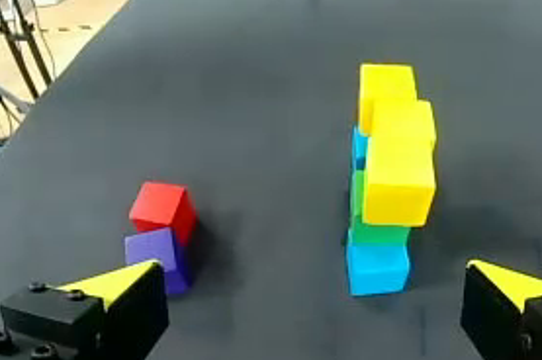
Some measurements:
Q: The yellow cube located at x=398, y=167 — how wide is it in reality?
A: Around 30 mm, I'd say.
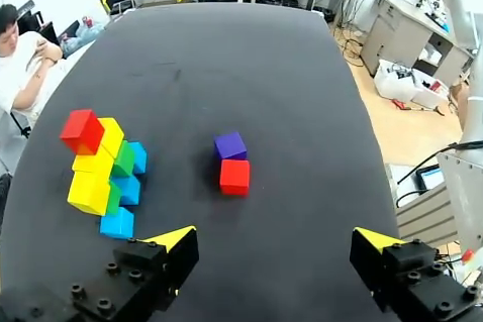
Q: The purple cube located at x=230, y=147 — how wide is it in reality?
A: Around 34 mm, I'd say.
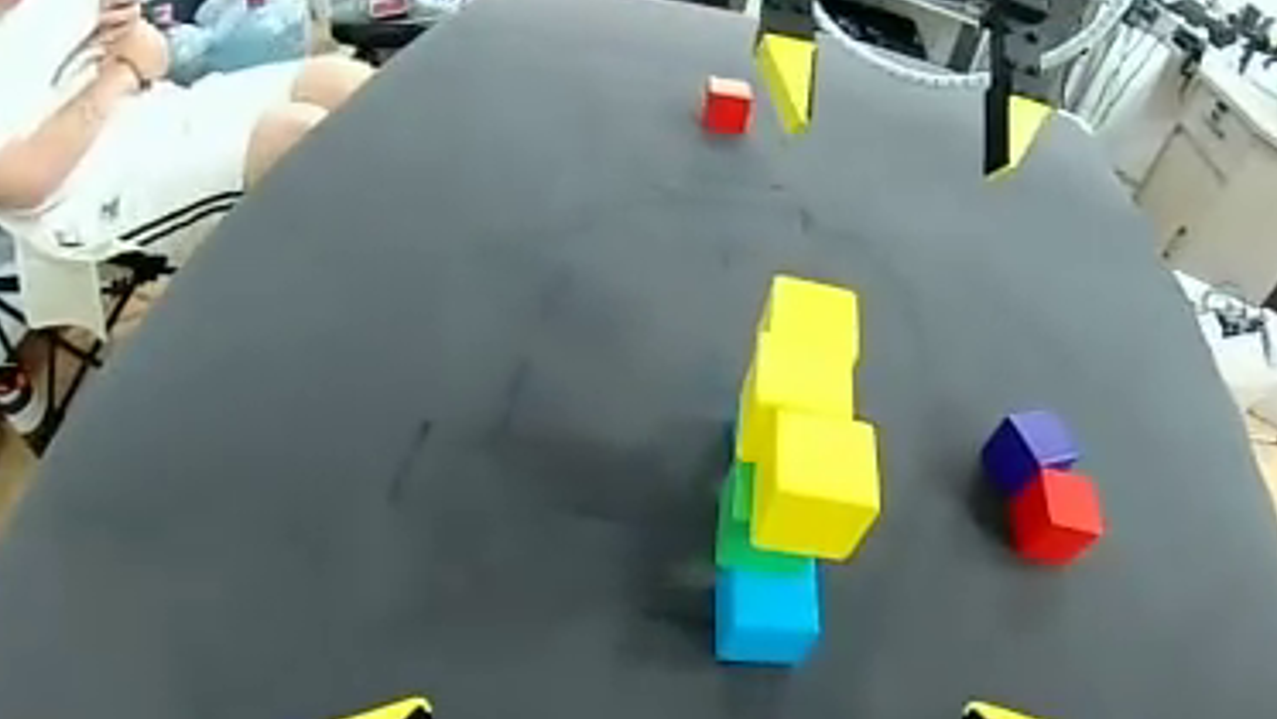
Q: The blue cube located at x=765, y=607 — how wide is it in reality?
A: Around 34 mm, I'd say.
